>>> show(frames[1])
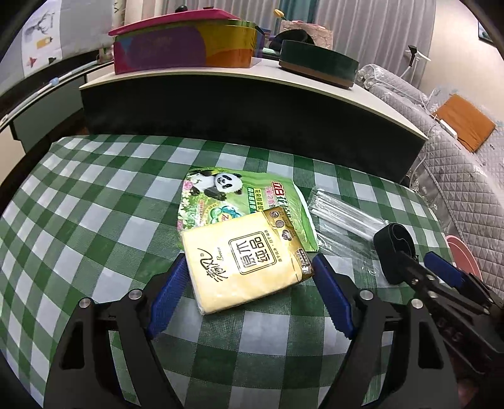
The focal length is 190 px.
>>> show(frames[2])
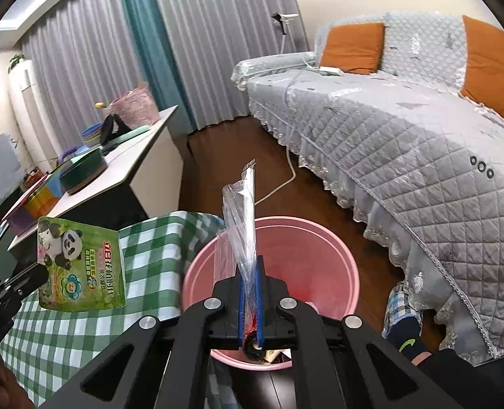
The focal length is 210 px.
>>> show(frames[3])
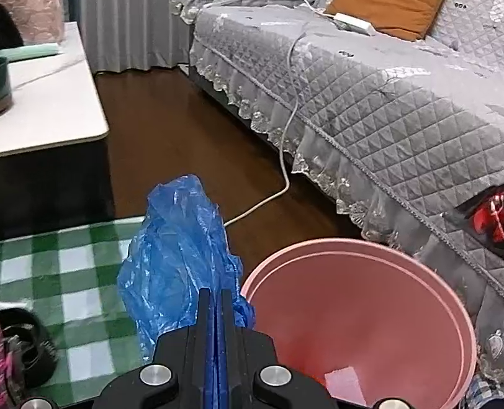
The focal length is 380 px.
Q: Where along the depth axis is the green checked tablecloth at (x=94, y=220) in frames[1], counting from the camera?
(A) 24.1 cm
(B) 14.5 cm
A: (B) 14.5 cm
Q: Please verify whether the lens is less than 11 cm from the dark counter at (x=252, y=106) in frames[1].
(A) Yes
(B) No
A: (B) No
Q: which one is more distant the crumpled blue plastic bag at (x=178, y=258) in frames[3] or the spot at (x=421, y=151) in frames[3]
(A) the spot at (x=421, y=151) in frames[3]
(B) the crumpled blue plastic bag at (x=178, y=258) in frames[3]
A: (A) the spot at (x=421, y=151) in frames[3]
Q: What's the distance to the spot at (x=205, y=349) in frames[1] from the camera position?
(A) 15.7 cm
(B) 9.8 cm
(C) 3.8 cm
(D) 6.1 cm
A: (B) 9.8 cm
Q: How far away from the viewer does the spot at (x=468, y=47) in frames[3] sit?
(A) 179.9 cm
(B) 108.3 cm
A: (B) 108.3 cm
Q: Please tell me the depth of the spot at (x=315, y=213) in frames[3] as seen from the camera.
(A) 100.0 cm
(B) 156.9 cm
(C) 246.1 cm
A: (A) 100.0 cm
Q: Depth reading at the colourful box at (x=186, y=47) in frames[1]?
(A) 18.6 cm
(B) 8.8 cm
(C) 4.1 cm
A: (A) 18.6 cm
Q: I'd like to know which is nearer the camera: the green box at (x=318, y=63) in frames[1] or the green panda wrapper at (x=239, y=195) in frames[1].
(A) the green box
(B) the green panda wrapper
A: (B) the green panda wrapper
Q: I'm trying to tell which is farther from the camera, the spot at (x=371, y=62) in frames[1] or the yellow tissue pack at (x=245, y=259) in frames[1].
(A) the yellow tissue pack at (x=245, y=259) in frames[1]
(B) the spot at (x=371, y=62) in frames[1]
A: (B) the spot at (x=371, y=62) in frames[1]
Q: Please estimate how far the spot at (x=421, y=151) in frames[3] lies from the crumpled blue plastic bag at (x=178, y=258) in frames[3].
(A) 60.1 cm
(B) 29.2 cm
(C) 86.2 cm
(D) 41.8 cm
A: (A) 60.1 cm
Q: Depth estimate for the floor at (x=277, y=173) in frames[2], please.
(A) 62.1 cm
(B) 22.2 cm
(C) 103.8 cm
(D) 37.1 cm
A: (C) 103.8 cm
